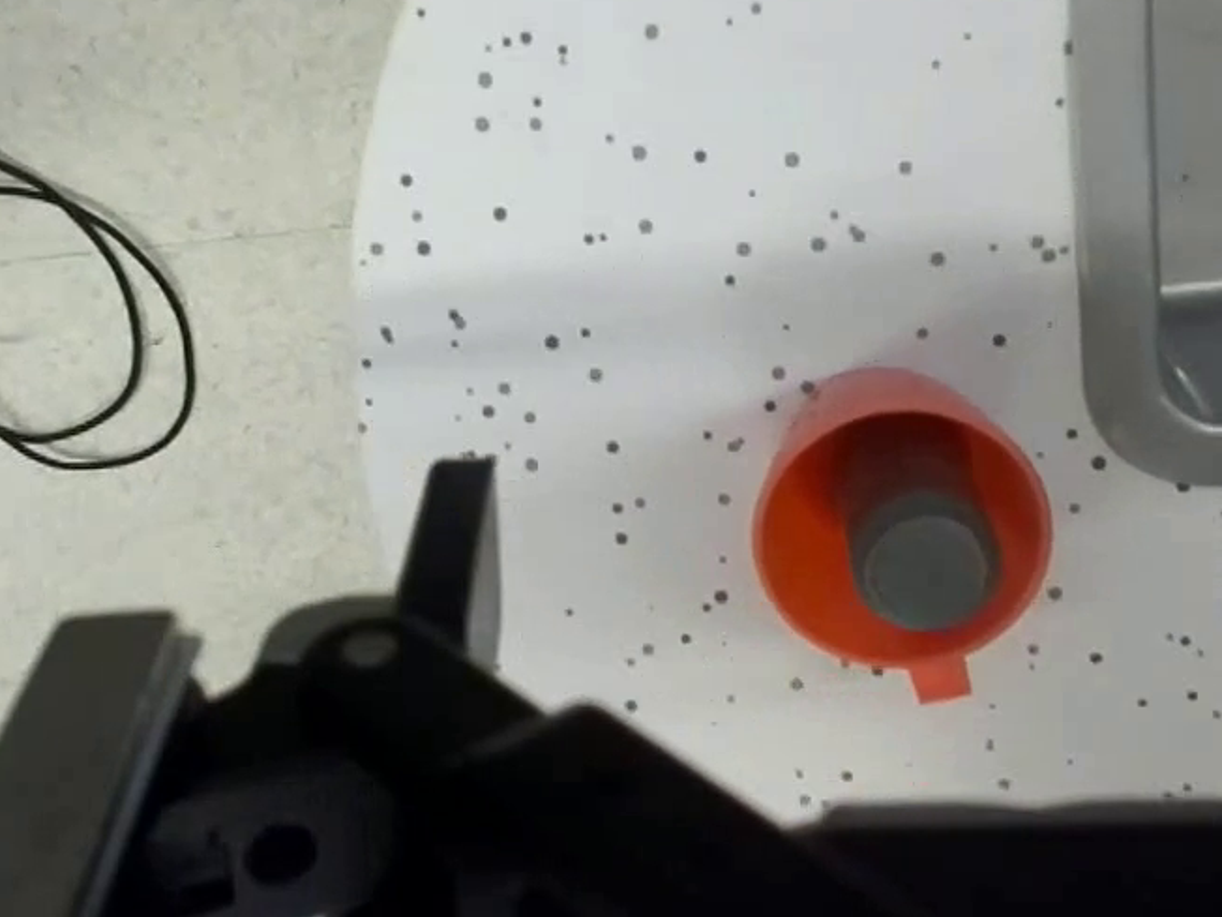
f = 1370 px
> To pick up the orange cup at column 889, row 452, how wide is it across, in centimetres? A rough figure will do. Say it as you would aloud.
six centimetres
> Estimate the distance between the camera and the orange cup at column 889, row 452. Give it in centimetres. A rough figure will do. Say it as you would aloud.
twenty-seven centimetres
